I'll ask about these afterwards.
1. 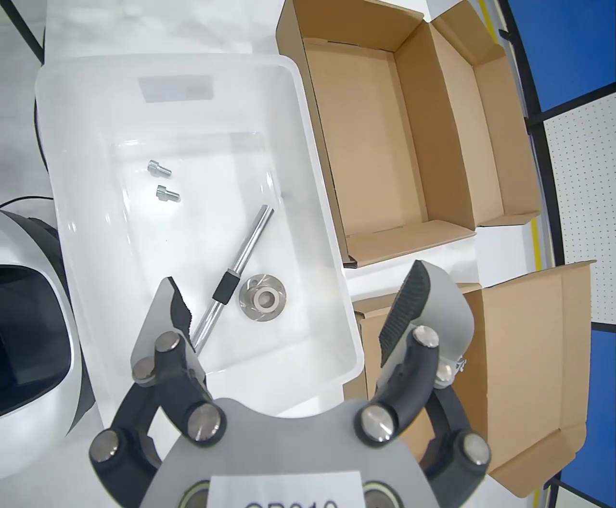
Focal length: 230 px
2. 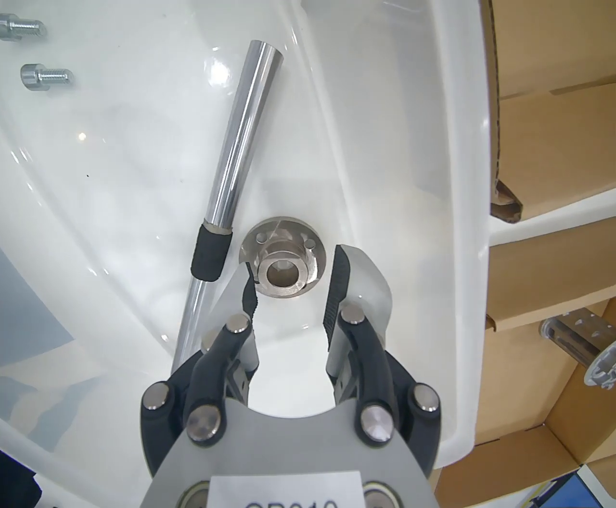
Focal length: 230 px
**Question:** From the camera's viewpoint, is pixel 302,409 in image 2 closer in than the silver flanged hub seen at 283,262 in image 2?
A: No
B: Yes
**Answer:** A

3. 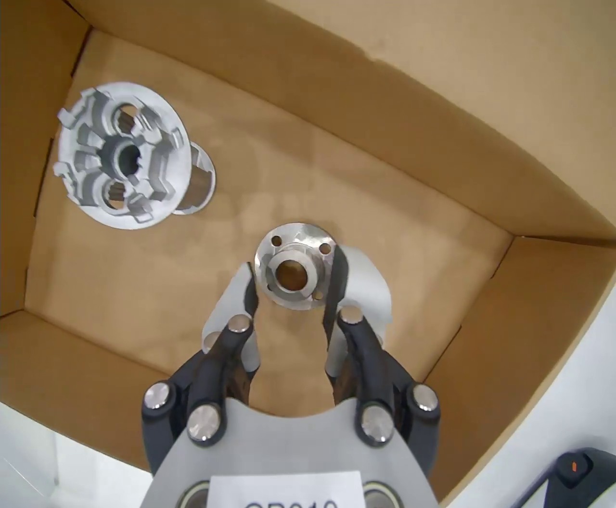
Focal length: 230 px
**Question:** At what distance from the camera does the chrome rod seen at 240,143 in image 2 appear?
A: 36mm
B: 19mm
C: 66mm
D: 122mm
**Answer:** D

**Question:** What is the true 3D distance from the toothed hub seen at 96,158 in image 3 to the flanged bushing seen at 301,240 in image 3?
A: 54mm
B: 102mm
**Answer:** B

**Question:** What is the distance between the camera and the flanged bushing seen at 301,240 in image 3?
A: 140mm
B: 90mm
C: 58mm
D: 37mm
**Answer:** A

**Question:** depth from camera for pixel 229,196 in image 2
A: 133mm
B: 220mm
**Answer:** A

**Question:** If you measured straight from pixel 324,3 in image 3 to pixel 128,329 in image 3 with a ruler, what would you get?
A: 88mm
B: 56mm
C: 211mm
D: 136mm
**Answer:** C

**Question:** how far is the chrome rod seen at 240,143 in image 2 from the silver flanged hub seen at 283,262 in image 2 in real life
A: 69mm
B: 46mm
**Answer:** A

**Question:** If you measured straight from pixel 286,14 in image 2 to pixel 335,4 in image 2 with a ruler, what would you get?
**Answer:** 24mm

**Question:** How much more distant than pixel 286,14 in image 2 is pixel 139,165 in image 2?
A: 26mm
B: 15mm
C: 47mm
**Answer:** A

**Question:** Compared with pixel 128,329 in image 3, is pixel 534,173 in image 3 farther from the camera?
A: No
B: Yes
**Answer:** A

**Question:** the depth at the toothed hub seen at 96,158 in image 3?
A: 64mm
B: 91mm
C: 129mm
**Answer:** B

